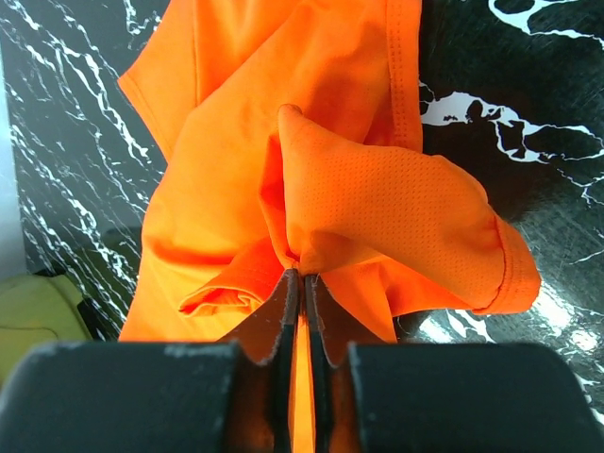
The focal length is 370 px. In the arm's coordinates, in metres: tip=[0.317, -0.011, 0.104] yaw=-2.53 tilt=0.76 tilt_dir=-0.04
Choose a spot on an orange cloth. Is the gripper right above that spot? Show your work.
Orange cloth: pixel (330, 191)
Where the gripper would land: (398, 208)
Offset right in the image ≈ 0.006 m (as if seen from straight overhead; perspective puts the point's pixel left of the landing spot)
Offset up in the image ≈ 0.035 m
Image right, in the arm's axes = (cos(yaw), sin(yaw)) = (cos(-2.53), sin(-2.53)) = (-0.819, -0.574)
Image up, in the arm's axes = (-sin(yaw), cos(yaw)) = (0.574, -0.819)
Move = offset right × image right + offset up × image up = 0.006 × (-0.819, -0.574) + 0.035 × (0.574, -0.819) = (0.015, -0.032) m
New position = tip + move = (0.317, -0.011) + (0.015, -0.032) = (0.332, -0.043) m
Distance to move = √(0.015² + (-0.032)²) = 0.035 m
Lined up (within 0.02 m)? 0.035 ≥ 0.02, so no
